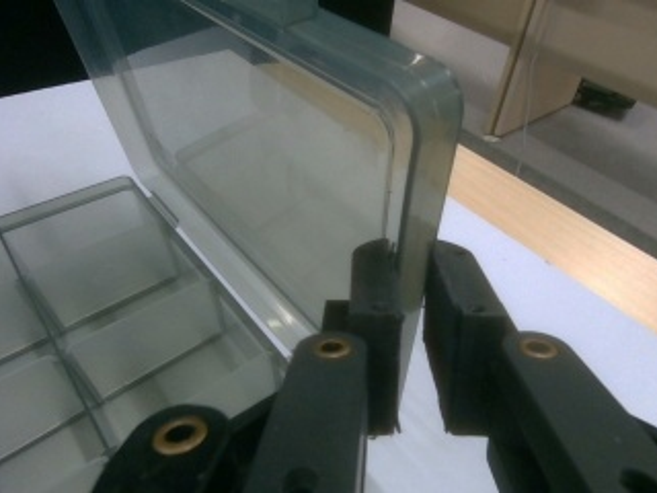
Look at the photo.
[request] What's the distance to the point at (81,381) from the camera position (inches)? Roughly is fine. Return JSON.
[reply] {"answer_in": 7}
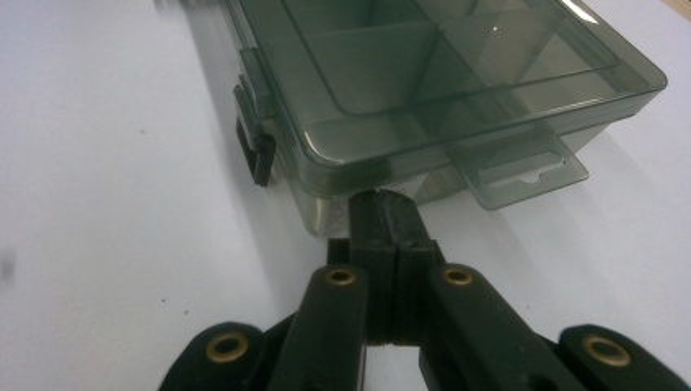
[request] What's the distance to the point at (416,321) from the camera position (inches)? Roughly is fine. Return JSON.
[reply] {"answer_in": 3}
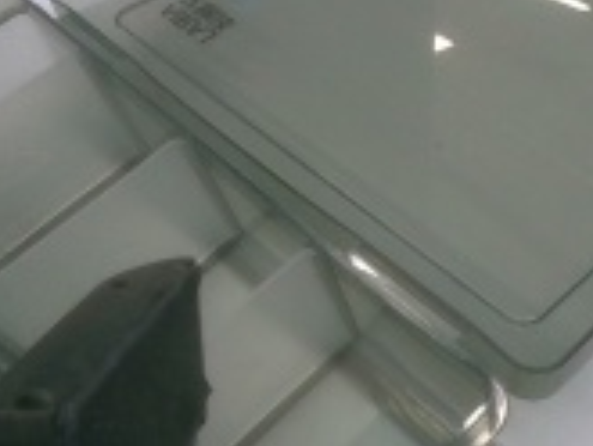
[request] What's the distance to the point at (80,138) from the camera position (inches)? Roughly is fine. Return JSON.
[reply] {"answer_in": 9}
